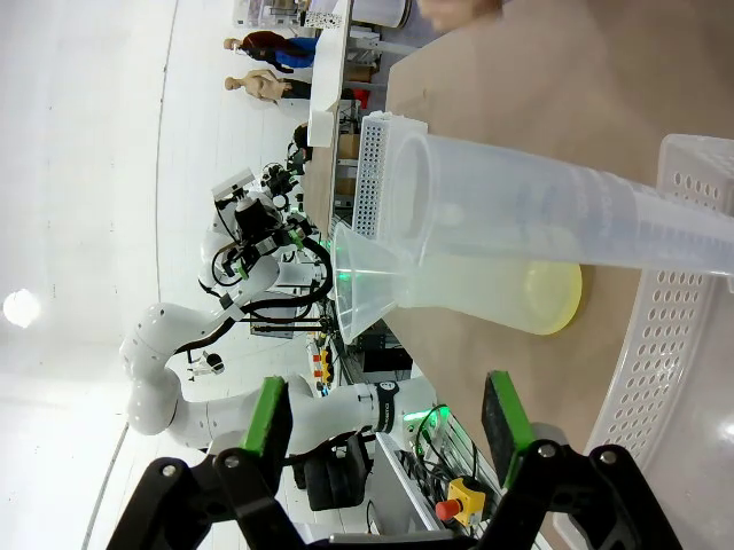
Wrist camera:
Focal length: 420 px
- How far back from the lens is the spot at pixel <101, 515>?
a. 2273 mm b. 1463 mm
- a
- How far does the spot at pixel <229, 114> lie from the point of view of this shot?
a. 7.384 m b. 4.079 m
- b
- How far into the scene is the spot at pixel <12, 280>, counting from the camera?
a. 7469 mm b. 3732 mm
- b
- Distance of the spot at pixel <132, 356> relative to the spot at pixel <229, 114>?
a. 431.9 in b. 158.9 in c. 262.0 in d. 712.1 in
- b
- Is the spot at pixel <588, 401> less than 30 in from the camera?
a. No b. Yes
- b
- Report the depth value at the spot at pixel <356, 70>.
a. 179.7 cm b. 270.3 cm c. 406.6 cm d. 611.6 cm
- c
